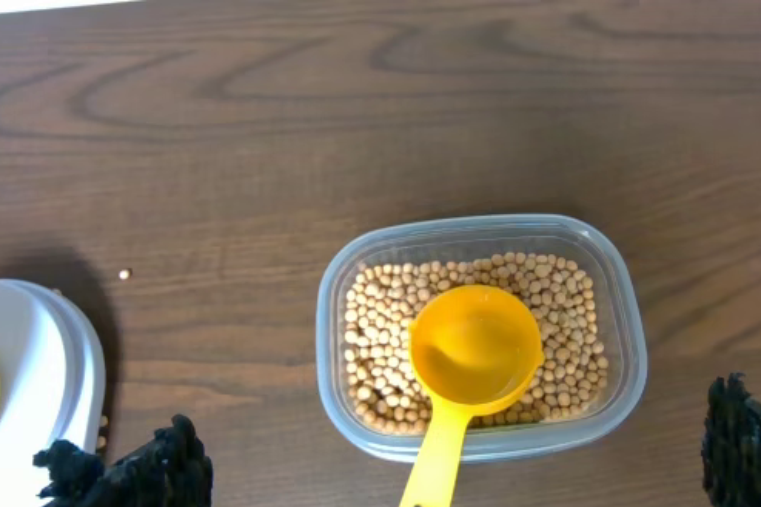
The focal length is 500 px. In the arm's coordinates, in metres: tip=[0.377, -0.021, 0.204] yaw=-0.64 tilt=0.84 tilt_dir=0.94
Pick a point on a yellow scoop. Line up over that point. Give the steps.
Yellow scoop: at (475, 349)
Where the gripper would land: (439, 476)
Gap right in the image ≈ 0.017 m
Gap up in the image ≈ 0.060 m
Image right, in the arm's axes = (cos(yaw), sin(yaw)) = (cos(-0.64), sin(-0.64)) = (0.802, -0.597)
Image up, in the arm's axes = (-sin(yaw), cos(yaw)) = (0.597, 0.802)
Move = gap right × image right + gap up × image up = 0.017 × (0.802, -0.597) + 0.060 × (0.597, 0.802) = (0.049, 0.038) m
Goal = tip + move = (0.377, -0.021) + (0.049, 0.038) = (0.426, 0.017) m
Length of the move = √(0.049² + 0.038²) = 0.062 m
Already lined up (within 0.02 m)? 0.062 ≥ 0.02, so no
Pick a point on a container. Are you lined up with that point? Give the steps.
Container: at (461, 239)
Where the gripper would land: (439, 476)
Gap right in the image ≈ 0.010 m
Gap up in the image ≈ 0.120 m
Image right, in the arm's axes = (cos(yaw), sin(yaw)) = (cos(-0.64), sin(-0.64)) = (0.802, -0.597)
Image up, in the arm's axes = (-sin(yaw), cos(yaw)) = (0.597, 0.802)
Move = gap right × image right + gap up × image up = 0.010 × (0.802, -0.597) + 0.120 × (0.597, 0.802) = (0.080, 0.090) m
Goal = tip + move = (0.377, -0.021) + (0.080, 0.090) = (0.457, 0.069) m
Length of the move = √(0.080² + 0.090²) = 0.120 m
Lined up (within 0.02 m)? 0.120 ≥ 0.02, so no
